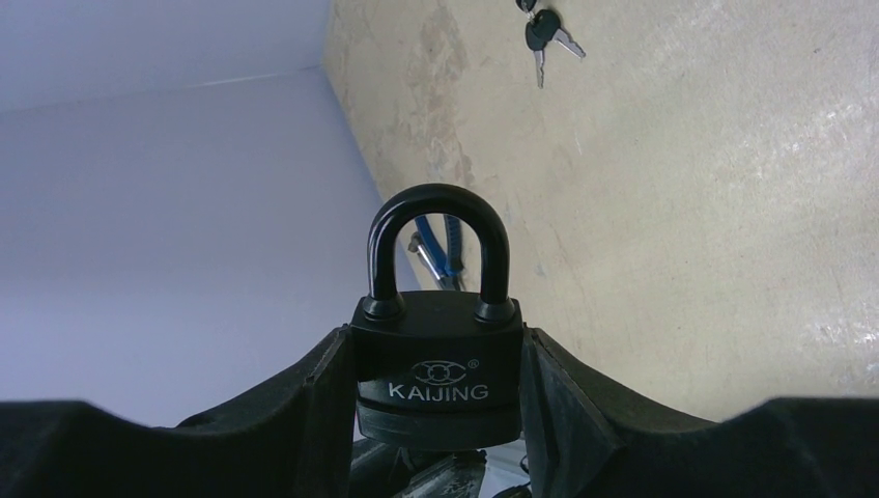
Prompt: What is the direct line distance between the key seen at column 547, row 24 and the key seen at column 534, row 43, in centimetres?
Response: 2.1 cm

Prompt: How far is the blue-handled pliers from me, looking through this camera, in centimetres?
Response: 63.2 cm

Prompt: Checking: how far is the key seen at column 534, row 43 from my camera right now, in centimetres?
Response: 37.5 cm

